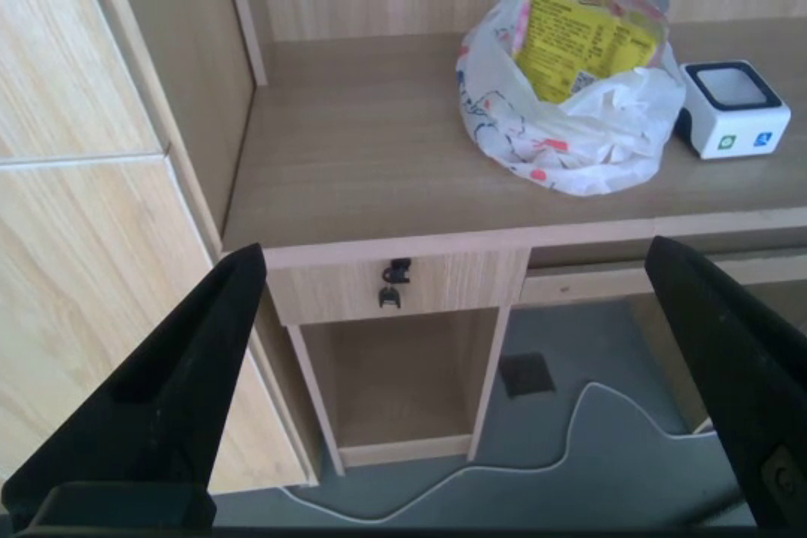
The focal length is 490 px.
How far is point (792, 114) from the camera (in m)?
0.645
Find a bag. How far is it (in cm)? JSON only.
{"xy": [582, 144], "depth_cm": 48.6}
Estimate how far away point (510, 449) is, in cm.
106.0
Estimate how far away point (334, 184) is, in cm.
53.8
